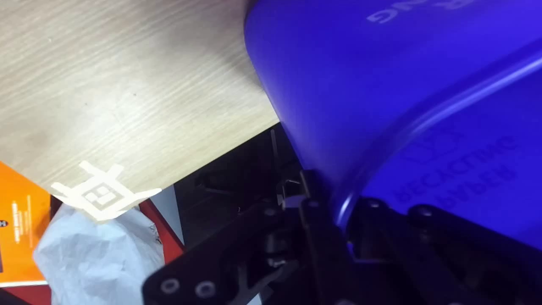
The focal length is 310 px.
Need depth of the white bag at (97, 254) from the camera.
54.9 cm

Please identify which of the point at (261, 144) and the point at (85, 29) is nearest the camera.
The point at (85, 29)

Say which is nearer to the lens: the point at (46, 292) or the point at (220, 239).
The point at (220, 239)

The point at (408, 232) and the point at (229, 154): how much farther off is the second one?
136.1 cm

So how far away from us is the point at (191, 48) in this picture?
35.9 cm

